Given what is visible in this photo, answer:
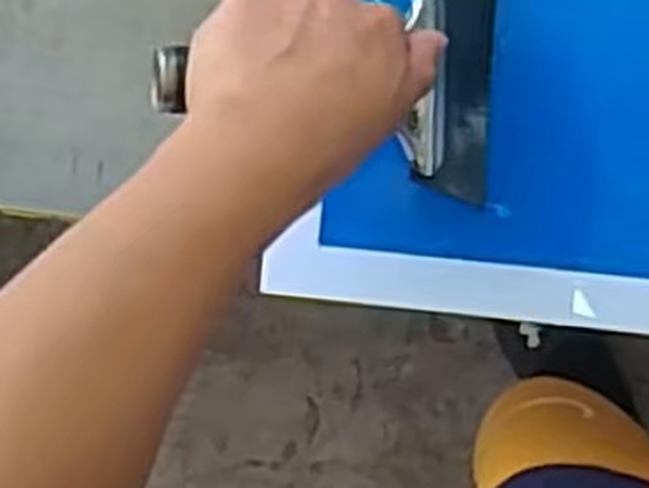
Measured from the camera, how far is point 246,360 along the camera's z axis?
4.578 feet

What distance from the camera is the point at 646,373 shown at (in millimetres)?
1353

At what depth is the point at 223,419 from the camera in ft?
4.615

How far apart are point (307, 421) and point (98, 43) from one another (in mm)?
823

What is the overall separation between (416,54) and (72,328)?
236 mm

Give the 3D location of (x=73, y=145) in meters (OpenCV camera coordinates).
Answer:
(-0.134, -0.053, 0.651)

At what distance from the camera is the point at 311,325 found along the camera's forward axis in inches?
54.60

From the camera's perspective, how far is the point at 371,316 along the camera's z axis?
54.03 inches

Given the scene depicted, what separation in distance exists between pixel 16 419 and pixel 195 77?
0.670ft

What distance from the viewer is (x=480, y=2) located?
1.981 ft

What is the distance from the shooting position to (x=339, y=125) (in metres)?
0.487

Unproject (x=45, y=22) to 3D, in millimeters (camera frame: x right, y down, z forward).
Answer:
(-148, -118, 645)

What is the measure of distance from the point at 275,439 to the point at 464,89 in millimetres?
866

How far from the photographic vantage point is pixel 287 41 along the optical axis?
50.5cm

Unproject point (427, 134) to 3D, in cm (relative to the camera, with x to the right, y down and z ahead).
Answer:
(4.9, -5.3, 58.2)

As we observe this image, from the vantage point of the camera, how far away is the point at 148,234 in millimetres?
406
